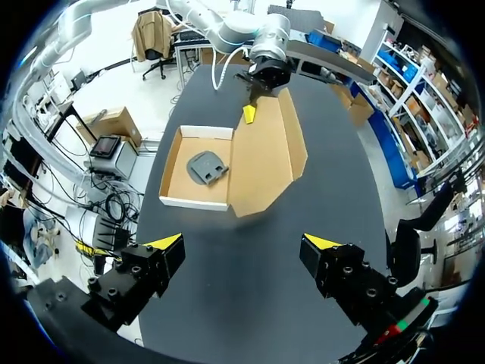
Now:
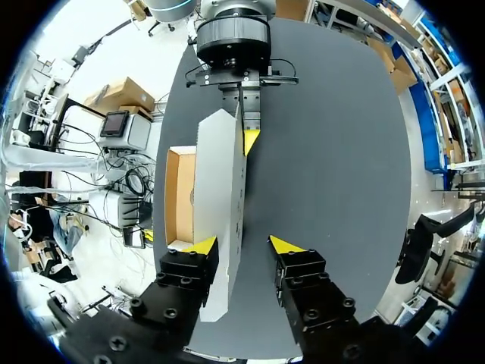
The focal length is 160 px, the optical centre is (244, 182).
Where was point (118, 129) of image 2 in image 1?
[108, 151]
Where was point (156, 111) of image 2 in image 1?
[142, 147]
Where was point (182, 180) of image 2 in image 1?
[180, 156]
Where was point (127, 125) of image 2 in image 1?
[117, 149]
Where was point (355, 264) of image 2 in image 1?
[341, 228]
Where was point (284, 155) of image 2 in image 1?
hidden
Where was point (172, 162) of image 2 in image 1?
[176, 139]
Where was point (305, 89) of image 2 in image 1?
hidden
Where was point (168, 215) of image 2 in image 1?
[165, 176]
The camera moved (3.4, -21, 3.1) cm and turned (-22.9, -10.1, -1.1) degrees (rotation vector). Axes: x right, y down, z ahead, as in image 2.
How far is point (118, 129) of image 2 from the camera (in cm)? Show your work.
Match in image 1: (108, 151)
Lens distortion: too large to triangulate
Depth ≈ 76.9 cm
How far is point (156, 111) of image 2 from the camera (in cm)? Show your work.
Match in image 1: (142, 147)
Lens distortion: too large to triangulate
Depth ≈ 109.5 cm
